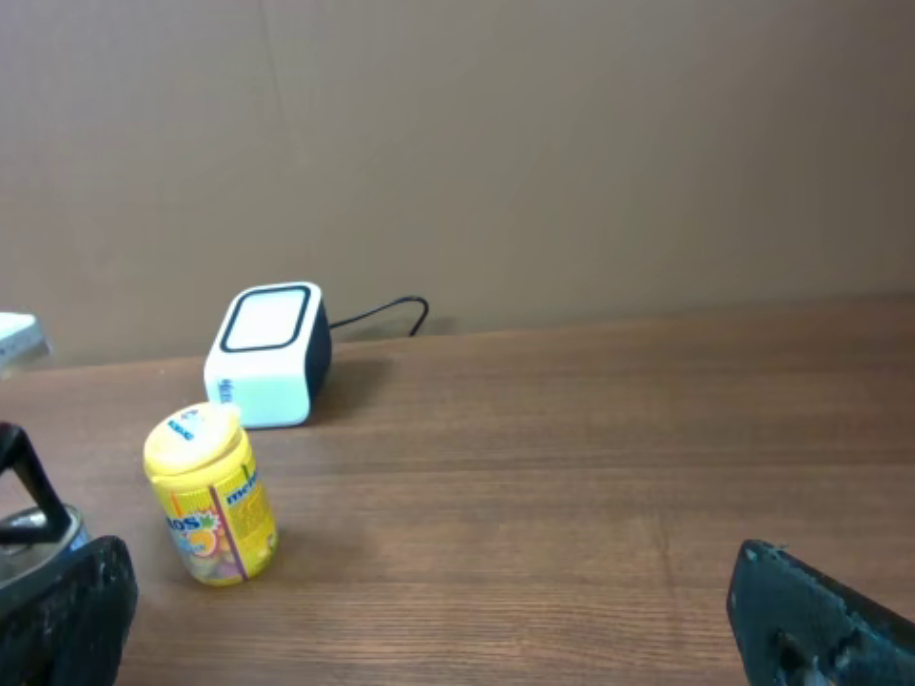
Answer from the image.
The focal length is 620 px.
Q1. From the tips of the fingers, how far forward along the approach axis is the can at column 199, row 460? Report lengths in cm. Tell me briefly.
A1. Roughly 19.8 cm.

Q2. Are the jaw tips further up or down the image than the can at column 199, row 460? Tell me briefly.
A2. In the image, the jaw tips appear further down.

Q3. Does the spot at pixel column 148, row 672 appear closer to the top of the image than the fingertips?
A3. No.

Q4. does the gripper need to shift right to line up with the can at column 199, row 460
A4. No

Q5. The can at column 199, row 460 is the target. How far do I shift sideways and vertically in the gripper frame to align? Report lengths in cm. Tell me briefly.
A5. Move 12.5 cm left and 12.1 cm down.

